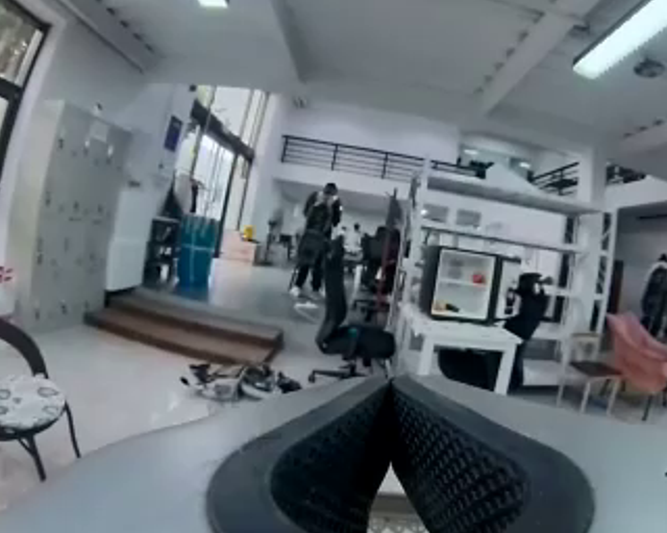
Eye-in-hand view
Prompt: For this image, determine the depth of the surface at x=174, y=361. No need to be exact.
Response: About 240 centimeters.

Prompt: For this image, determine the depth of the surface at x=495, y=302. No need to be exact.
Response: About 191 centimeters.

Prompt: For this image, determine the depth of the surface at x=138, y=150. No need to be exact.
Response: About 346 centimeters.

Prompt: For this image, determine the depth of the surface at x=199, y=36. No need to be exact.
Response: About 254 centimeters.

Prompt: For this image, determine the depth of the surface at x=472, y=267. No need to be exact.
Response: About 197 centimeters.

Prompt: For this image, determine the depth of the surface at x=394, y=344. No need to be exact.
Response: About 241 centimeters.

